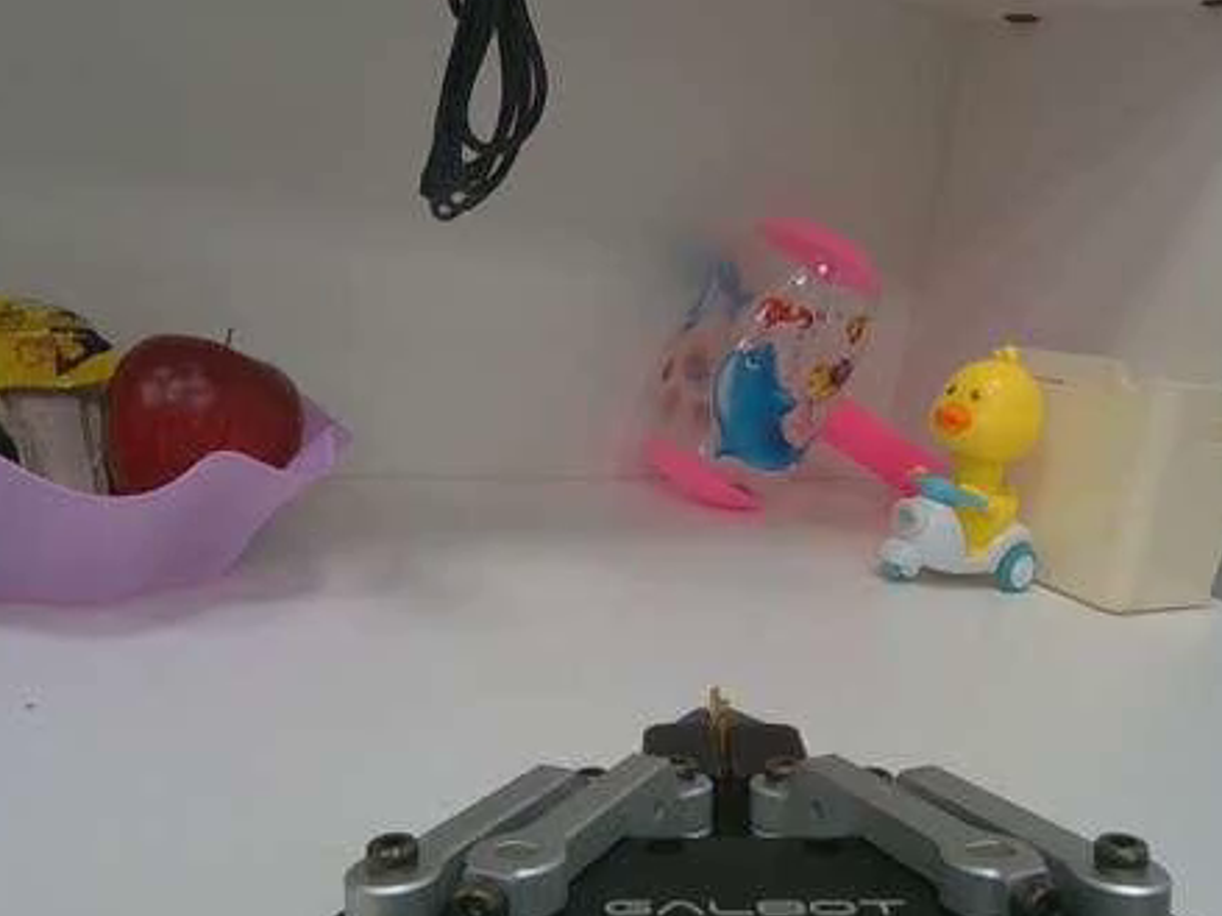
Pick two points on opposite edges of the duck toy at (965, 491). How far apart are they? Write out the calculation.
Physical size ≈ 11.1 cm
Edges: (956, 574), (981, 361)
Size in the image = √((981 − 956)² + (574 − 361)²) = 214 px
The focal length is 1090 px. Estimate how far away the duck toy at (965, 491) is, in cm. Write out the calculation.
Depth = focal length × physical size ÷ size in the image = 1090 × 11.1 ÷ 214 = 56.5 cm
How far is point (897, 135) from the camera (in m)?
0.755
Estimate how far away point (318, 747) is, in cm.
31.3
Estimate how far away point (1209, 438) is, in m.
0.559
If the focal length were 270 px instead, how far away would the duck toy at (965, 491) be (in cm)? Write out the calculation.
Depth = focal length × physical size ÷ size in the image = 270 × 11.1 ÷ 214 = 14.0 cm
